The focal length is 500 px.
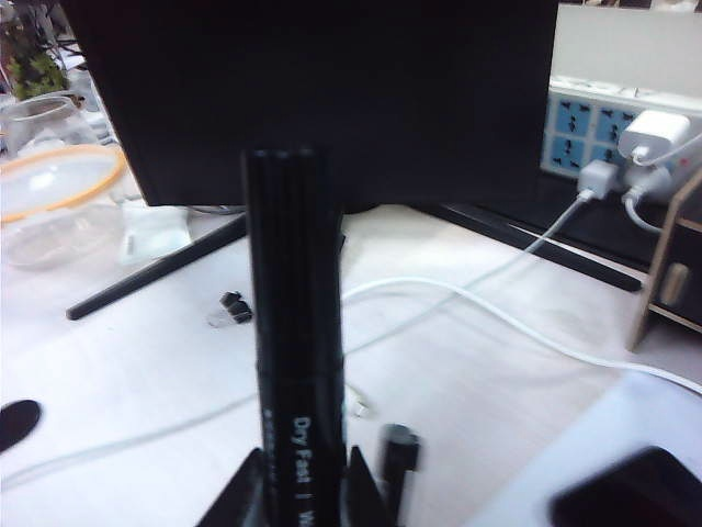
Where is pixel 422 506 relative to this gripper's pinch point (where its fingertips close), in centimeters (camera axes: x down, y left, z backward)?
(9.7, -4.5, -18.0)

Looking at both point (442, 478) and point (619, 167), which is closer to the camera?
point (442, 478)

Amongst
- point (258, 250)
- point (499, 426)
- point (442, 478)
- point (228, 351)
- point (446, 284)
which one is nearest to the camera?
point (258, 250)

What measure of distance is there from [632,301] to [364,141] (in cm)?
24.7

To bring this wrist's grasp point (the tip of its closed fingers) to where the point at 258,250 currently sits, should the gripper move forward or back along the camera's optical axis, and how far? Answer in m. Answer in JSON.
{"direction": "back", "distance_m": 0.018}

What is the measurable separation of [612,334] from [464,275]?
0.402 feet

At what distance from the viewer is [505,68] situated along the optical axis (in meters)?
0.361

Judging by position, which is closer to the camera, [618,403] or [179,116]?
[618,403]

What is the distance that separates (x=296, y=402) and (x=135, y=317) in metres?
0.391

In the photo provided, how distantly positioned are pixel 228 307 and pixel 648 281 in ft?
0.983

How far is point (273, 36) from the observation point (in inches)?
14.62

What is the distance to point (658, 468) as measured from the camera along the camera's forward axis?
0.881 ft

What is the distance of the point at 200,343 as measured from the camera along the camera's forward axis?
397 millimetres

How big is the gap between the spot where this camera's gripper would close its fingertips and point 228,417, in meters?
0.261

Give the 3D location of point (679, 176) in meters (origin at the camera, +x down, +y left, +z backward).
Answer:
(-0.079, -0.296, -0.461)

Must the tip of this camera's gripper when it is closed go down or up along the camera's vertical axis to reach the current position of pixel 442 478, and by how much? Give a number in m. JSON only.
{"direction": "down", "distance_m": 0.087}

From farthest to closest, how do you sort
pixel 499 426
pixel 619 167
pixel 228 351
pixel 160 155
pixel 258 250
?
1. pixel 619 167
2. pixel 160 155
3. pixel 228 351
4. pixel 499 426
5. pixel 258 250

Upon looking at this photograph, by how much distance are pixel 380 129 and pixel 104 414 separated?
29.5 centimetres

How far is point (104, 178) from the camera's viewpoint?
0.481 meters

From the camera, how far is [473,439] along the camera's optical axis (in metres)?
0.305

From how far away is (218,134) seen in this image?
43.2cm

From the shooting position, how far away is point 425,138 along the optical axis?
0.407 metres

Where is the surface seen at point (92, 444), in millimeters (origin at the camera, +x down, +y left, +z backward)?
(120, 174, -329)

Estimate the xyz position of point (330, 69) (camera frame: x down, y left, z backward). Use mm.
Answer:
(-147, 20, -382)

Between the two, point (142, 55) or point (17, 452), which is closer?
point (17, 452)

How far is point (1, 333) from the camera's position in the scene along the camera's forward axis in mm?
430

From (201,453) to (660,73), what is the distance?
1.649 feet
